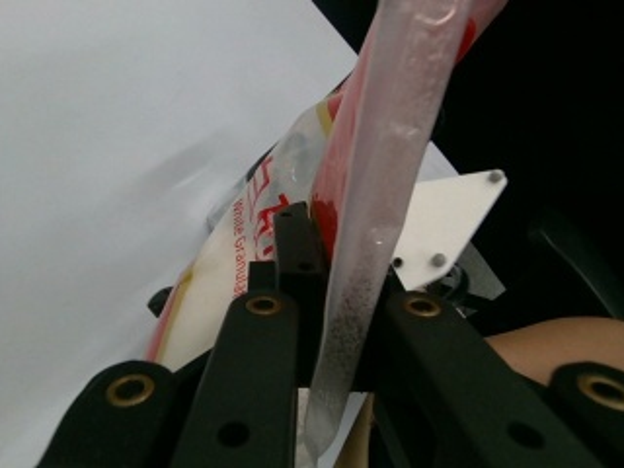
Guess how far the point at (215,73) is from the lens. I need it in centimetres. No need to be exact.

41 centimetres.

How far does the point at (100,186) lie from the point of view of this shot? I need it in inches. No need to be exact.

11 inches.

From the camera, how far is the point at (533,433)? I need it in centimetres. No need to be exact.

5 centimetres.

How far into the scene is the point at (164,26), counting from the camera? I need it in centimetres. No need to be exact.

39 centimetres.

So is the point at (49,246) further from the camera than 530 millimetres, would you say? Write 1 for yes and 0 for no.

0

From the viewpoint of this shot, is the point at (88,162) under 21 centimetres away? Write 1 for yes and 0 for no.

0

